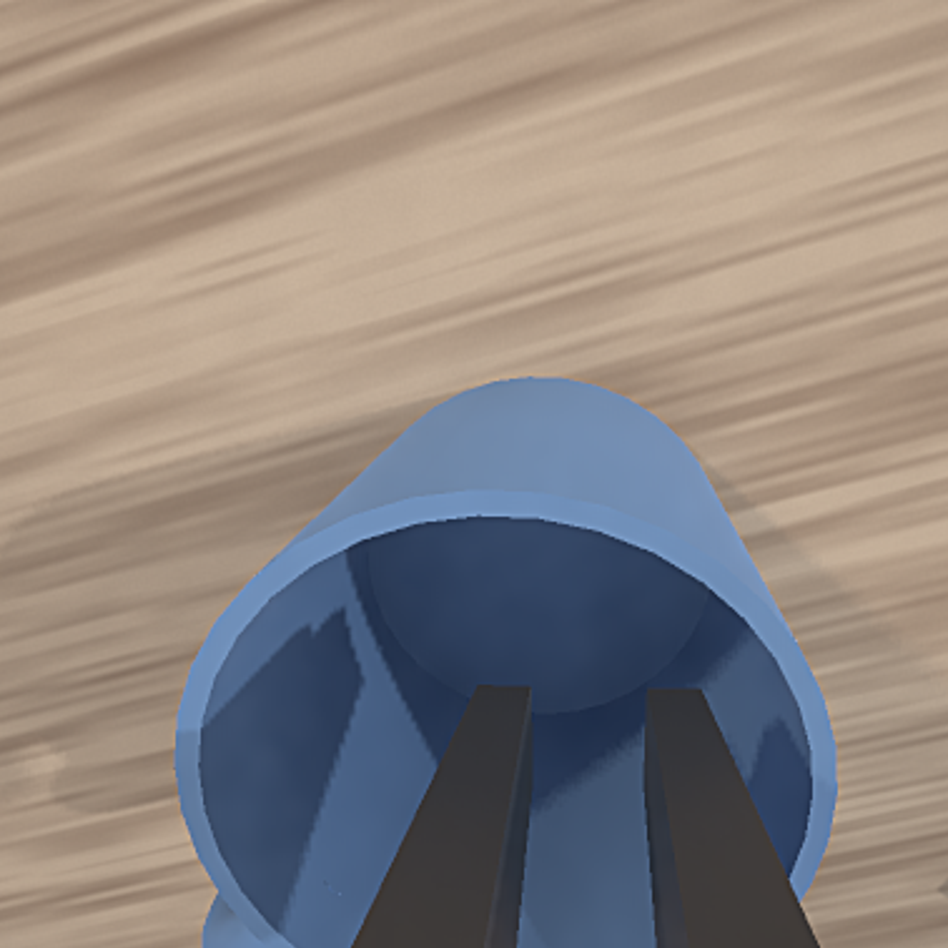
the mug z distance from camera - 6.4 inches
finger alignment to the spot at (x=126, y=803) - left: 4.7 inches, then down: 3.1 inches
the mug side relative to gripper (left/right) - left
